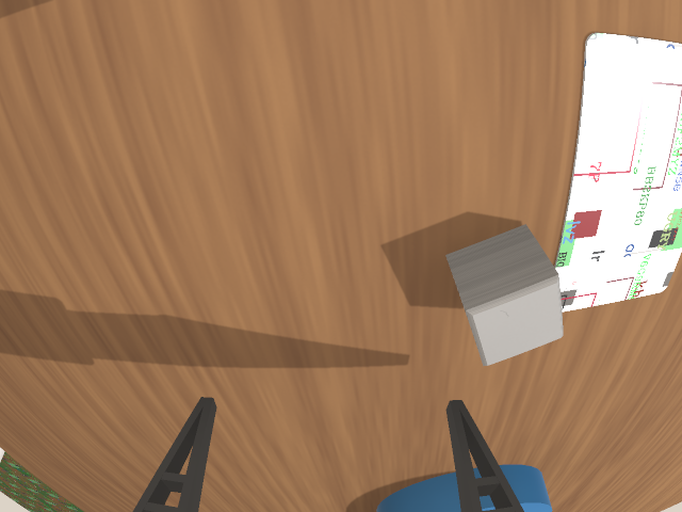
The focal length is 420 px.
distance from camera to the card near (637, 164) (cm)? Around 9.1 cm
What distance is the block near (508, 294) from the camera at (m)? Around 0.088 m
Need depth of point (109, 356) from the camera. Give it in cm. Around 13.2 cm
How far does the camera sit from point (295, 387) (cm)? Around 14.2 cm
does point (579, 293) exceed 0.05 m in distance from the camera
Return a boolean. True
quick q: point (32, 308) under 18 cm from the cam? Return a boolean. True
